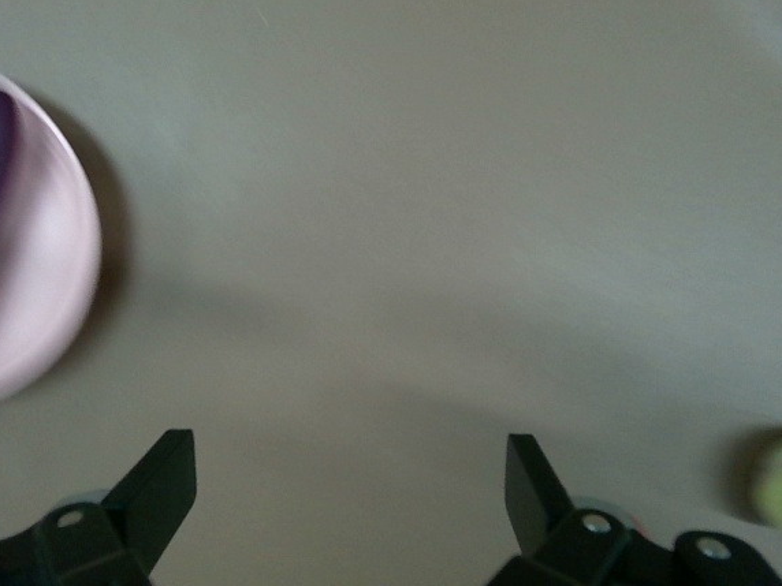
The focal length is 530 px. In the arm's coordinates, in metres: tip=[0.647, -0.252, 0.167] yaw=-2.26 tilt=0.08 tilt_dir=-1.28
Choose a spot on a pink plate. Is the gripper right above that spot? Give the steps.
Pink plate: at (17, 309)
Going straight down, the gripper lands at: (357, 357)
Gap right in the picture ≈ -0.204 m
Gap up in the picture ≈ 0.035 m
Picture right, in the arm's axes = (cos(yaw), sin(yaw)) = (cos(-2.26), sin(-2.26)) = (-0.636, -0.772)
Picture up, in the arm's axes = (-sin(yaw), cos(yaw)) = (0.772, -0.636)
Move = gap right · picture right + gap up · picture up = -0.204 · (-0.636, -0.772) + 0.035 · (0.772, -0.636) = (0.157, 0.135) m
Target = tip + move = (0.647, -0.252) + (0.157, 0.135) = (0.804, -0.117) m
Length of the move = √(0.157² + 0.135²) = 0.207 m
Lined up (within 0.02 m)? 0.207 ≥ 0.02, so no
